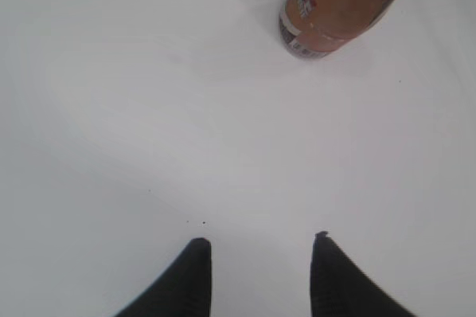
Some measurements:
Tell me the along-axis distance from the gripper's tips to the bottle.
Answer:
The remaining forward travel before the fingers are even with the bottle is 170 mm.
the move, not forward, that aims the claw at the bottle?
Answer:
Aiming the tool tip at the bottle without moving forward requires 40 mm to the right and 70 mm up.
